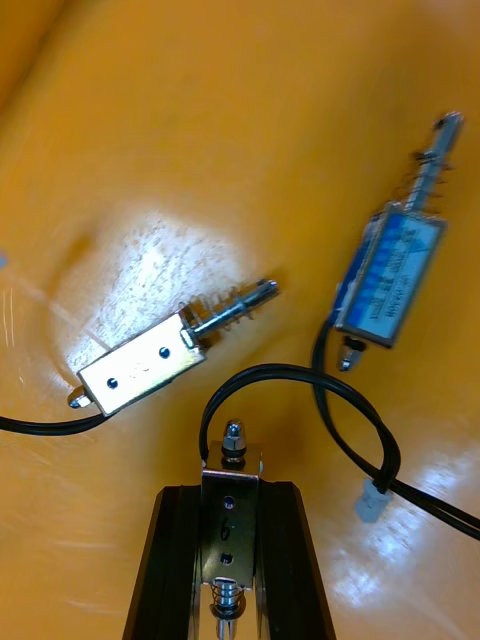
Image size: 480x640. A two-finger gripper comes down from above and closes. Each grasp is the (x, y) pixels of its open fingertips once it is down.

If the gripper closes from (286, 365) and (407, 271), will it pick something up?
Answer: No

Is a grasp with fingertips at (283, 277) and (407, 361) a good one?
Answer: Yes

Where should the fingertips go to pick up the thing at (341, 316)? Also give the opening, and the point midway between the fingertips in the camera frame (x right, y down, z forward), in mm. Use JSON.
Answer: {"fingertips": [[281, 268], [406, 370]], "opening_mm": 41, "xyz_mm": [29, 2, 99]}

